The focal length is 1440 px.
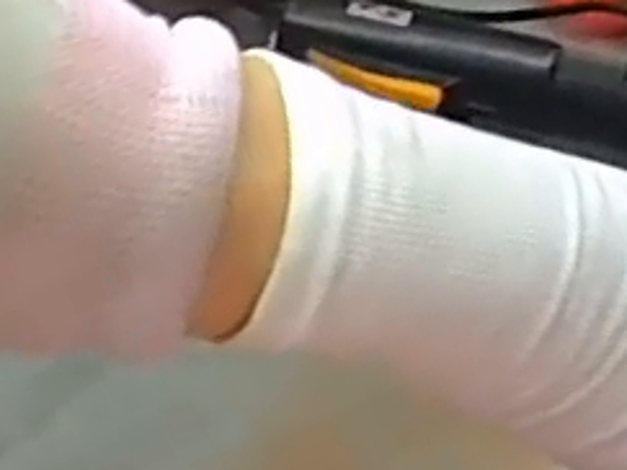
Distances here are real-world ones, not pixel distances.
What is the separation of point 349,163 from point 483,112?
1.323 feet

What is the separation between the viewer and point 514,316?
290 mm

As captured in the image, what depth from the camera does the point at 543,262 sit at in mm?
292

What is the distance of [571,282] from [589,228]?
13mm

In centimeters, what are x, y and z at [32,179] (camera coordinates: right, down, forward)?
(-4.4, -0.9, 23.1)

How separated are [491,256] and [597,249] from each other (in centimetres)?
3.2

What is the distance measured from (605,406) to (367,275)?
76 mm

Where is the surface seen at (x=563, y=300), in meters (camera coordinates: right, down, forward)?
(0.052, 0.014, 0.296)

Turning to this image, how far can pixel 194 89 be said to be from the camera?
254 mm

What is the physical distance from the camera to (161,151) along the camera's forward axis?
24.4cm

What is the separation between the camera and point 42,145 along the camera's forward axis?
9.05 inches

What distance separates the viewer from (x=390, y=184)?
0.271 m

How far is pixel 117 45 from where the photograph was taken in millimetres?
249

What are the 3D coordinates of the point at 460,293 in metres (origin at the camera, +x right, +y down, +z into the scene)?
(0.029, 0.011, 0.282)

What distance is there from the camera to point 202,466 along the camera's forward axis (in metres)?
0.546

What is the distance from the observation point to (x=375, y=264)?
0.886ft

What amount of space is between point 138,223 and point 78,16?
37mm
